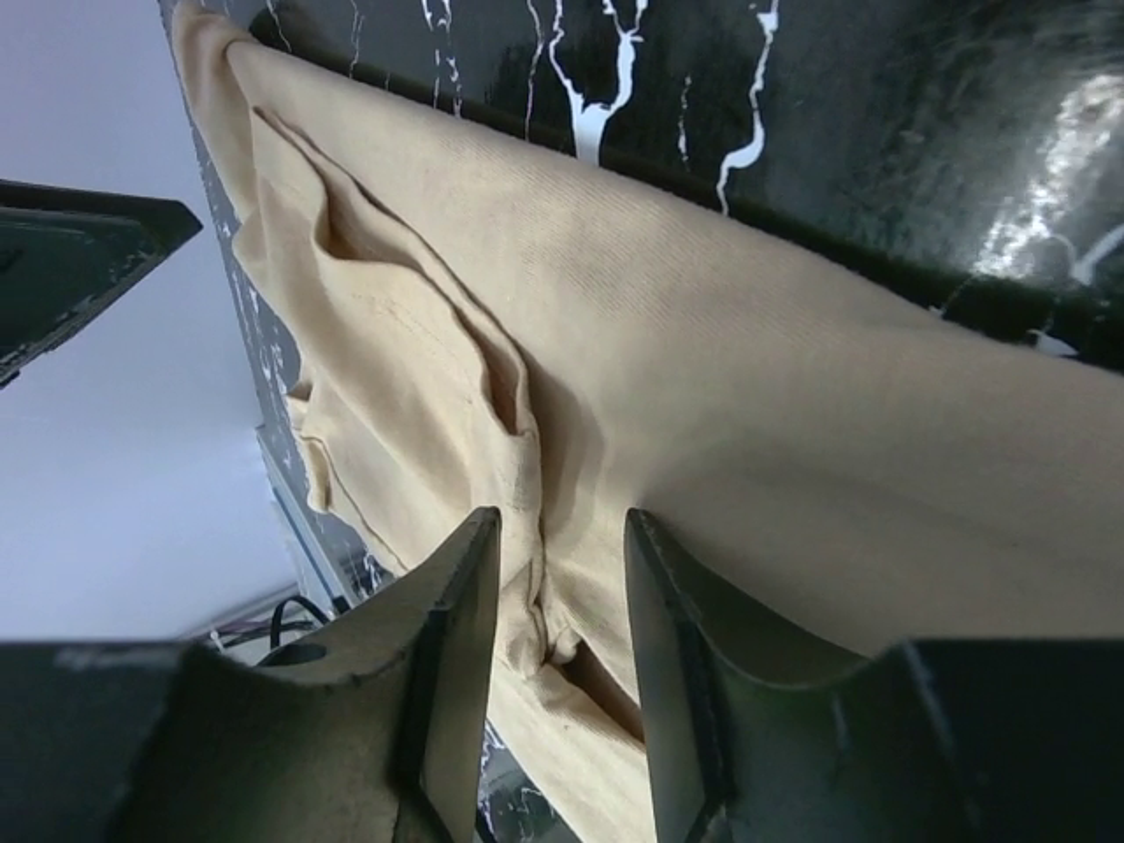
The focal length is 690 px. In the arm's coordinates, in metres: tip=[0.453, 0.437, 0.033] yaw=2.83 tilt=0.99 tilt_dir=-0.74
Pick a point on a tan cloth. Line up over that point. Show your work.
Tan cloth: at (540, 338)
Going straight down, the gripper lands at: (599, 501)
Offset right in the image ≈ -0.015 m
Offset up in the image ≈ 0.035 m
Image right, in the arm's axes = (cos(yaw), sin(yaw)) = (cos(2.83), sin(2.83)) = (-0.952, 0.307)
Image up, in the arm's axes = (-sin(yaw), cos(yaw)) = (-0.307, -0.952)
Move = offset right · image right + offset up · image up = -0.015 · (-0.952, 0.307) + 0.035 · (-0.307, -0.952) = (0.004, -0.038) m
Target = tip + move = (0.453, 0.437) + (0.004, -0.038) = (0.457, 0.399) m
Distance to move = √(0.004² + (-0.038)²) = 0.038 m
Lined up before moving (within 0.02 m)? 0.038 ≥ 0.02, so no
